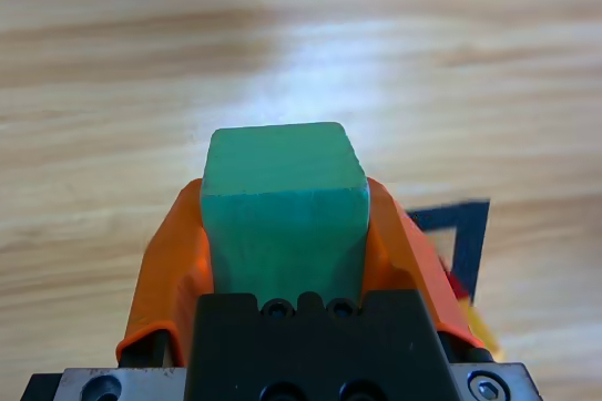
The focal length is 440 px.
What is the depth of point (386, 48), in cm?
22.9
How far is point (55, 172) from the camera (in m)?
0.247
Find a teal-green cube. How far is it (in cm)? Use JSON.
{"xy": [283, 214], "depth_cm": 10.9}
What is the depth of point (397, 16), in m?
0.222
